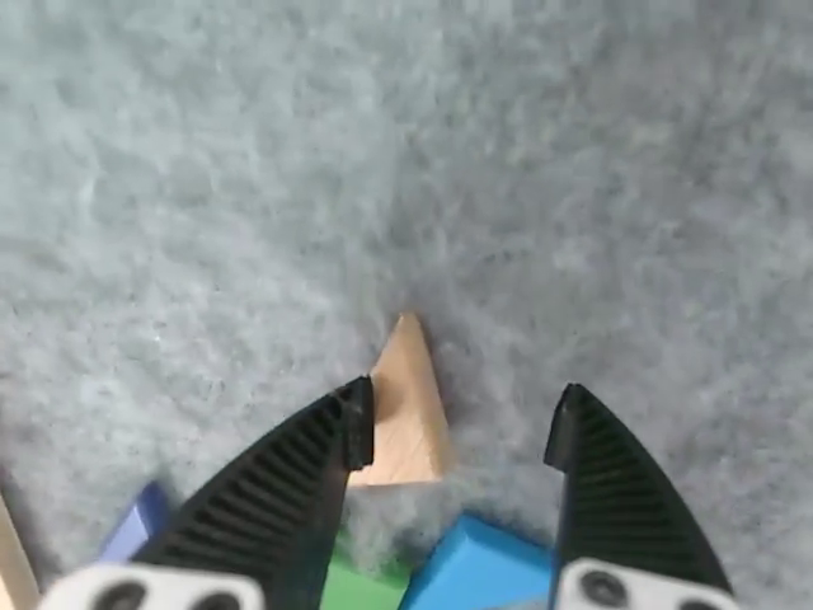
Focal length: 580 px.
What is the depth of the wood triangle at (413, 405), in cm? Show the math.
Physical span: about 3.1 cm
Endpoints: (398, 483), (426, 340)
Span in pixels = sqrt((426 - 398)^2 + (483 - 340)^2) = 146 px
Distance from the camera = focal length * physical span / span in pixels = 580 * 3.1 / 146 = 12.3 cm
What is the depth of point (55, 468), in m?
0.140
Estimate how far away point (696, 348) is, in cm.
11.9
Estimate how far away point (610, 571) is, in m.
0.076
